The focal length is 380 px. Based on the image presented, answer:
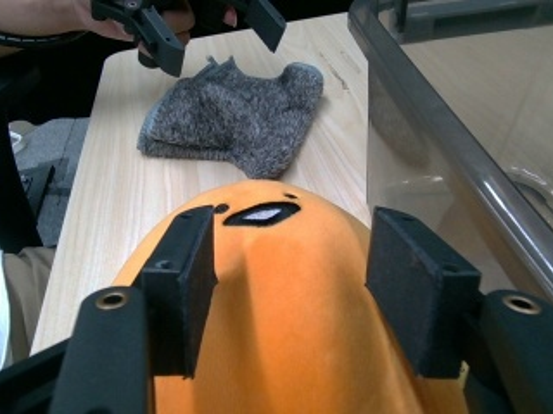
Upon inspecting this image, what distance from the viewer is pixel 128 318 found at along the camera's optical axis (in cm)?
5.9

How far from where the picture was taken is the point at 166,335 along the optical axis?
70mm

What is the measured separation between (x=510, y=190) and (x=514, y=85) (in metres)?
0.191

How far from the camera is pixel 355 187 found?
0.284 meters

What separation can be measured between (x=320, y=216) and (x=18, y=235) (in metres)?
0.544

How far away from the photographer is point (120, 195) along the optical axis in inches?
11.57

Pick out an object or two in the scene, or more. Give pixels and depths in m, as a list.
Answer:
- plush [291,328]: 0.083 m

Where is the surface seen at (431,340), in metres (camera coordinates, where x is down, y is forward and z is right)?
(0.026, 0.073, 0.029)

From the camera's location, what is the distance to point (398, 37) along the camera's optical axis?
213 mm

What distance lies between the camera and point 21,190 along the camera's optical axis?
1.579 feet

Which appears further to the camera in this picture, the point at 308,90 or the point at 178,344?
the point at 308,90

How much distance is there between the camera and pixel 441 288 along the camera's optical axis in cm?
6.9

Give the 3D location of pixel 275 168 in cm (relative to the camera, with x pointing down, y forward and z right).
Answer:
(-2.9, 27.8, -0.1)

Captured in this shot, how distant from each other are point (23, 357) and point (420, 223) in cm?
34.4

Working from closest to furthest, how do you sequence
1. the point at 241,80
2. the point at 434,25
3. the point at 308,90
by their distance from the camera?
the point at 434,25, the point at 308,90, the point at 241,80

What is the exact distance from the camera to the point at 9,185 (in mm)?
460

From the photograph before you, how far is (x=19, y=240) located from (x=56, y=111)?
3.242 ft

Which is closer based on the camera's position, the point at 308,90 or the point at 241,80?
the point at 308,90
